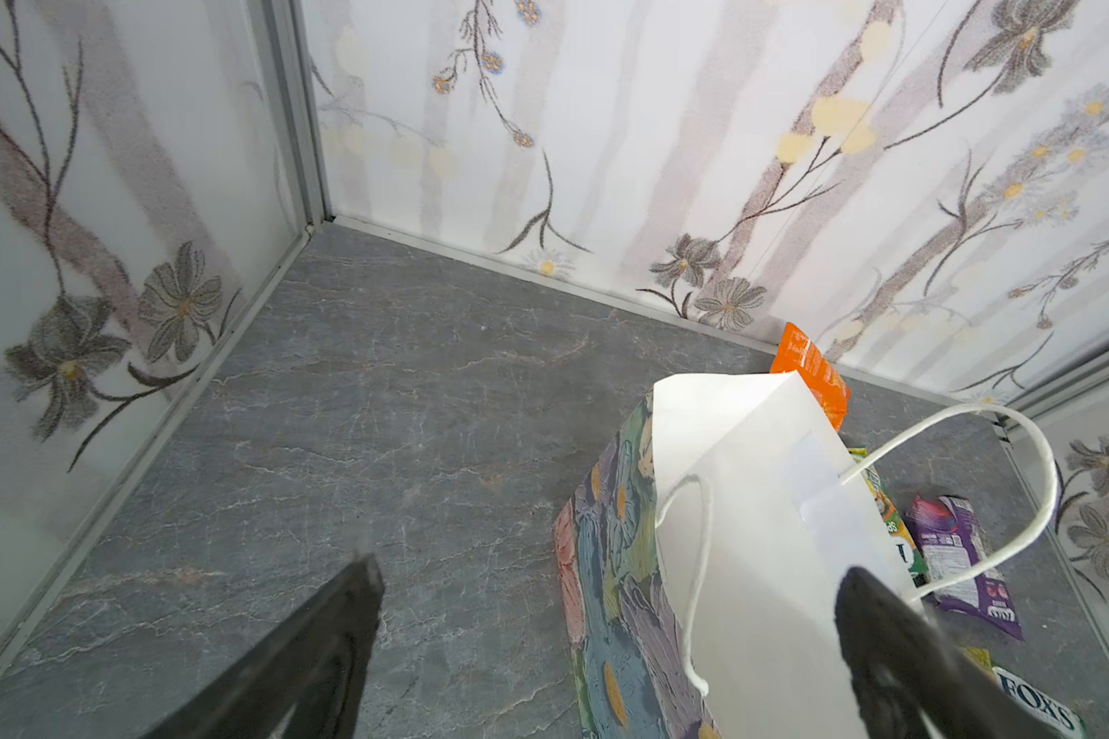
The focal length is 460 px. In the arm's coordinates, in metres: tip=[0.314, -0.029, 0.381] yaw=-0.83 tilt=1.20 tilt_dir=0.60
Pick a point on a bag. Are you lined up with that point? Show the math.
Bag: pixel (753, 537)
Spot straight below the gripper: (440, 701)
Offset right in the image ≈ 0.178 m
Offset up in the image ≈ 0.078 m
Image right, in the arm's axes = (cos(yaw), sin(yaw)) = (cos(-0.83), sin(-0.83)) = (0.675, -0.738)
Image up, in the arm's axes = (-sin(yaw), cos(yaw)) = (0.738, 0.675)
Move = offset right * image right + offset up * image up = 0.178 * (0.675, -0.738) + 0.078 * (0.738, 0.675) = (0.178, -0.079) m
New position = tip + move = (0.314, -0.029) + (0.178, -0.079) = (0.492, -0.108) m
Length of the move = sqrt(0.178^2 + (-0.079)^2) = 0.195 m
Lined up (within 0.02 m)? 0.195 >= 0.02, so no
